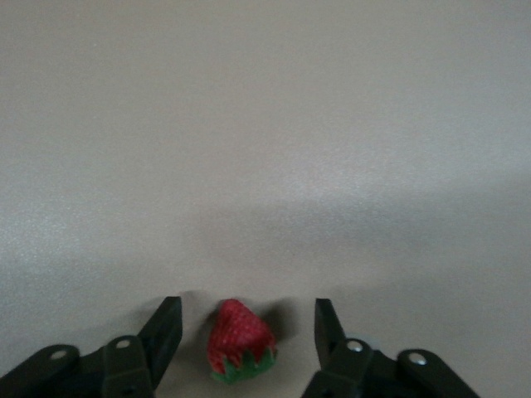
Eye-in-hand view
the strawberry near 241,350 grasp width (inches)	1.1
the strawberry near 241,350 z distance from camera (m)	0.137
